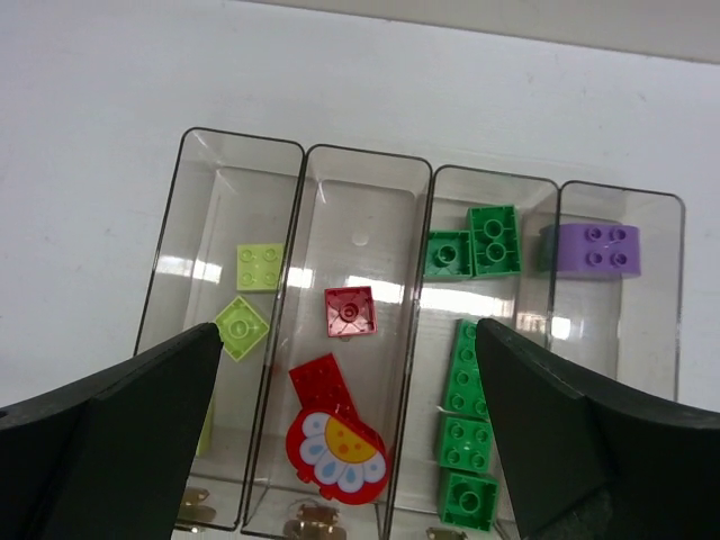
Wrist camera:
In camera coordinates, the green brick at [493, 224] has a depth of 307mm.
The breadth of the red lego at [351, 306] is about 33mm.
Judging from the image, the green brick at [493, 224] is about 47mm long.
